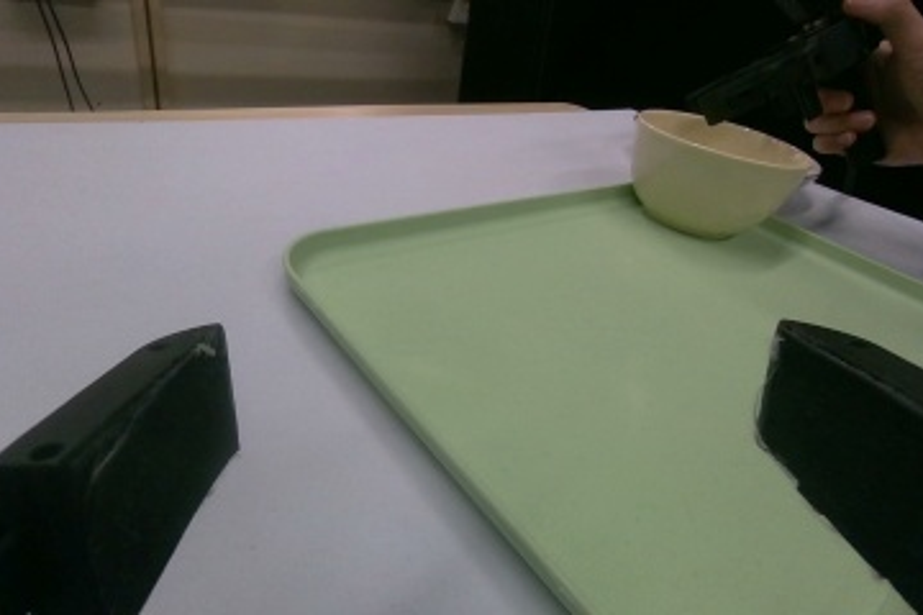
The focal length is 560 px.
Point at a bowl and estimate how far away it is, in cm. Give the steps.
Position in the image: (719, 172)
Opposite edges: (634, 159), (785, 197)
Span in pixels = sqrt((785 - 634)^2 + (197 - 159)^2) = 156 px
Actual span ≈ 9.8 cm
Distance = focal length * actual span / span in pixels = 560 * 9.8 / 156 = 35.2 cm
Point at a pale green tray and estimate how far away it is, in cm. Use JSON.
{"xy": [552, 326], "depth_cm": 26.5}
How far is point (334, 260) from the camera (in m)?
0.282
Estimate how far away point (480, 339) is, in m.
0.248
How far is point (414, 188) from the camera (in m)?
0.384
